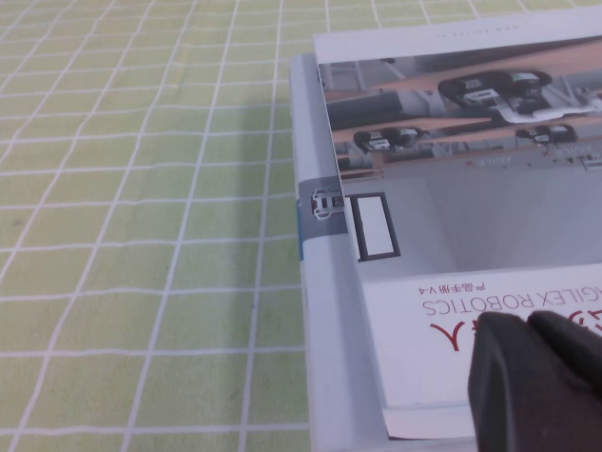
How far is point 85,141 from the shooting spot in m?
0.440

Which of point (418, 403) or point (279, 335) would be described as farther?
point (279, 335)

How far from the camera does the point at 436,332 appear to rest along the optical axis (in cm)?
19.9

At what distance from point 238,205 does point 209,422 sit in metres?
0.151

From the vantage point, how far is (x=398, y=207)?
0.253 metres

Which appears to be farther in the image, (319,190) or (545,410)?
(319,190)

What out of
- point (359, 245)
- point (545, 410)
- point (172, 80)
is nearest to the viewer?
point (545, 410)

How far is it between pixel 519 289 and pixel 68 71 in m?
0.461

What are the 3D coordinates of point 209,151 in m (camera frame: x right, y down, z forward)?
(-0.065, -0.053, 0.413)

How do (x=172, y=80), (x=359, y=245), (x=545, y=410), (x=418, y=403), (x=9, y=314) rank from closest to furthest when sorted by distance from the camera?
(x=545, y=410)
(x=418, y=403)
(x=359, y=245)
(x=9, y=314)
(x=172, y=80)

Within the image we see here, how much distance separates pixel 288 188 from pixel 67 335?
6.16 inches

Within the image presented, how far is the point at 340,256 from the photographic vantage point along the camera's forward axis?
232mm

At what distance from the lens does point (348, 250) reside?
0.768ft

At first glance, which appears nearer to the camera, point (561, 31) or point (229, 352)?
point (229, 352)

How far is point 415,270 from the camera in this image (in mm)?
223

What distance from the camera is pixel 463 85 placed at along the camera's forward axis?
0.327m

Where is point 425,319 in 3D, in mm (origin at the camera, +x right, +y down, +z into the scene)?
(44, 33, 204)

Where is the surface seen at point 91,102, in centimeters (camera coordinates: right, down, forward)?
(-17.3, -10.3, 48.5)

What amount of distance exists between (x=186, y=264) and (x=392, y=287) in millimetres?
151

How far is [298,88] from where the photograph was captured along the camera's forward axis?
0.347m

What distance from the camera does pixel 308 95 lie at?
34.0 centimetres

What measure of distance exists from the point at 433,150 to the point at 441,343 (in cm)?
11.8
